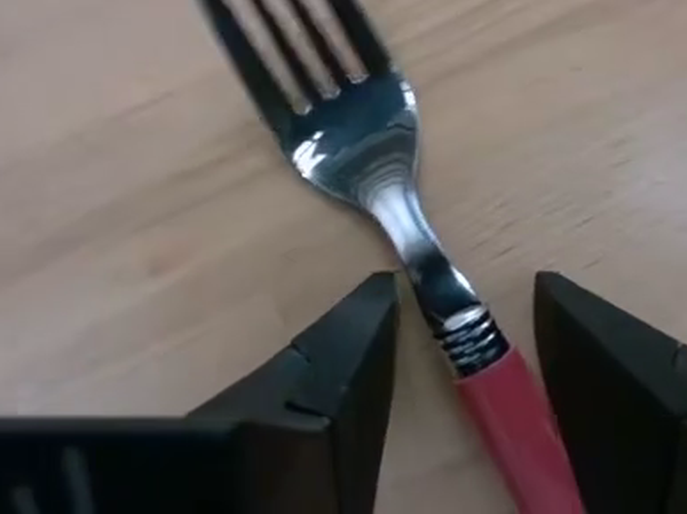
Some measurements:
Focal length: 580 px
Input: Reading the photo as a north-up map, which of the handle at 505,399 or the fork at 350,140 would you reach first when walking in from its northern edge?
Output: the fork
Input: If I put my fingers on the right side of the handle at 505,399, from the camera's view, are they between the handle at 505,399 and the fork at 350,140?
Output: no
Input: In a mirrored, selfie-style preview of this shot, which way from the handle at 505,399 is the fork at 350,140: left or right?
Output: right
